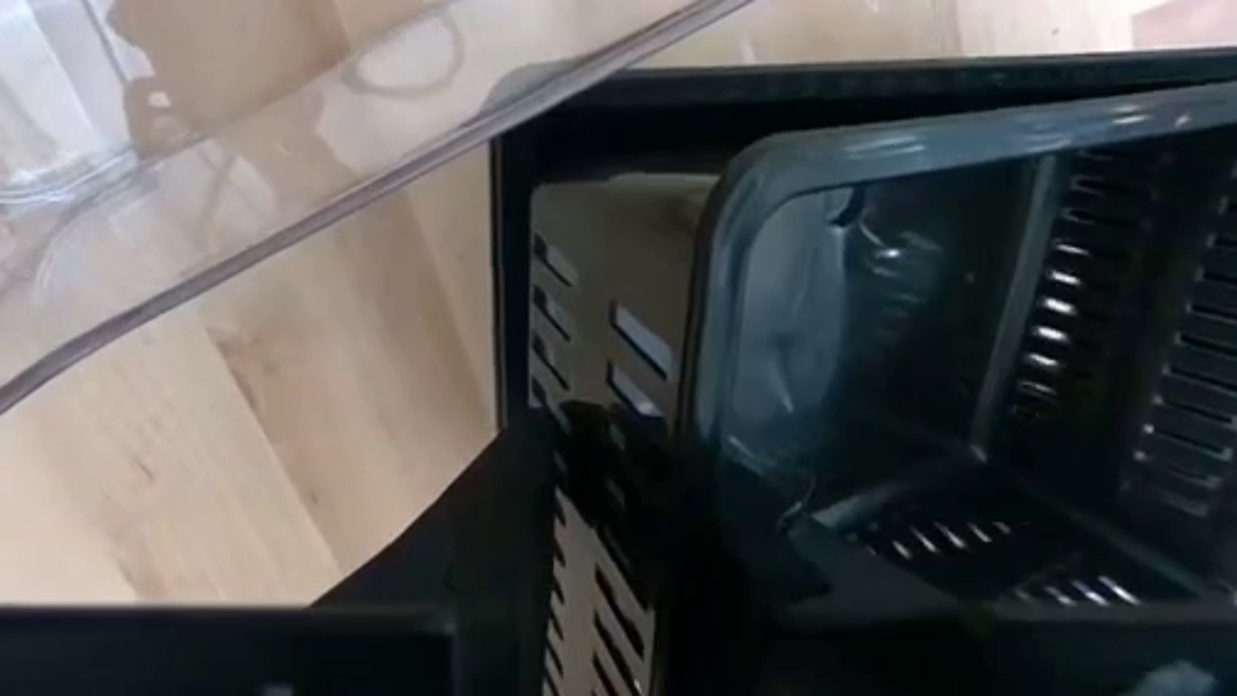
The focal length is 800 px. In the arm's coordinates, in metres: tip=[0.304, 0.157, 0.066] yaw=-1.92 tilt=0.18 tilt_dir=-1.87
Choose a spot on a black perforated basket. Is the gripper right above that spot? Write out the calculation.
Black perforated basket: pixel (919, 346)
Going straight down, the gripper lands at: (589, 417)
Offset right in the image ≈ 0.109 m
Offset up in the image ≈ -0.028 m (measured parallel to the ground, though from here the point appears above the landing spot)
Image right, in the arm's axes = (cos(yaw), sin(yaw)) = (cos(-1.92), sin(-1.92)) = (-0.342, -0.940)
Image up, in the arm's axes = (-sin(yaw), cos(yaw)) = (0.940, -0.342)
Move = offset right × image right + offset up × image up = 0.109 × (-0.342, -0.940) + (-0.028) × (0.940, -0.342) = (-0.064, -0.093) m
Goal = tip + move = (0.304, 0.157) + (-0.064, -0.093) = (0.240, 0.064) m
Length of the move = √((-0.064)² + (-0.093)²) = 0.113 m
Lined up (within 0.02 m)? 0.113 ≥ 0.02, so no
